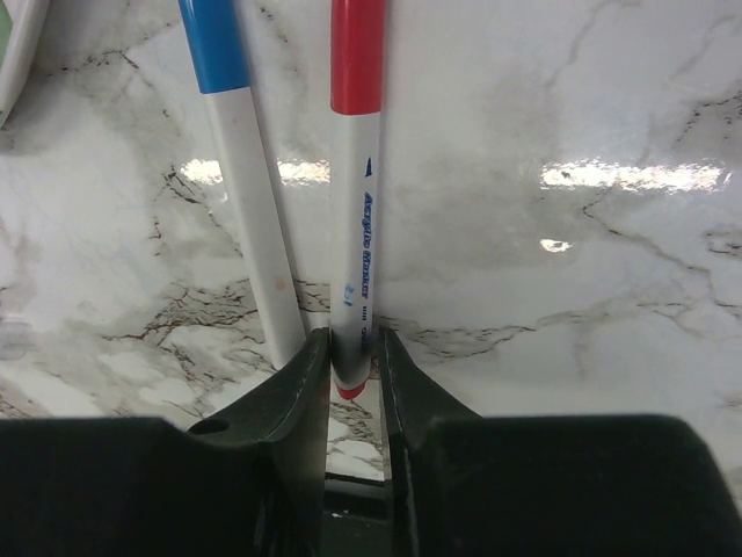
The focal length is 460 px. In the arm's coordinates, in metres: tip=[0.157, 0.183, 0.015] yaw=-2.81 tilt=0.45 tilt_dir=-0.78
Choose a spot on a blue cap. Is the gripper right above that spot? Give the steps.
Blue cap: pixel (210, 20)
Going straight down, the gripper lands at: (355, 341)
Offset right in the picture ≈ -0.031 m
Offset up in the picture ≈ 0.092 m
Picture right, in the arm's axes = (cos(yaw), sin(yaw)) = (cos(-2.81), sin(-2.81)) = (-0.946, -0.326)
Picture up, in the arm's axes = (-sin(yaw), cos(yaw)) = (0.326, -0.946)
Move = offset right × picture right + offset up × picture up = -0.031 × (-0.946, -0.326) + 0.092 × (0.326, -0.946) = (0.059, -0.077) m
New position = tip + move = (0.157, 0.183) + (0.059, -0.077) = (0.216, 0.106) m
Distance to move = √(0.059² + (-0.077)²) = 0.097 m
Lined up (within 0.02 m)? 0.097 ≥ 0.02, so no
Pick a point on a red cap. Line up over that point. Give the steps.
Red cap: pixel (356, 17)
Going straight down, the gripper lands at: (355, 341)
Offset right in the picture ≈ 0.005 m
Offset up in the picture ≈ 0.091 m
Picture right, in the arm's axes = (cos(yaw), sin(yaw)) = (cos(-2.81), sin(-2.81)) = (-0.946, -0.326)
Picture up, in the arm's axes = (-sin(yaw), cos(yaw)) = (0.326, -0.946)
Move = offset right × picture right + offset up × picture up = 0.005 × (-0.946, -0.326) + 0.091 × (0.326, -0.946) = (0.025, -0.088) m
New position = tip + move = (0.157, 0.183) + (0.025, -0.088) = (0.182, 0.095) m
Distance to move = √(0.025² + (-0.088)²) = 0.091 m
Lined up already (within 0.02 m)? 0.091 ≥ 0.02, so no
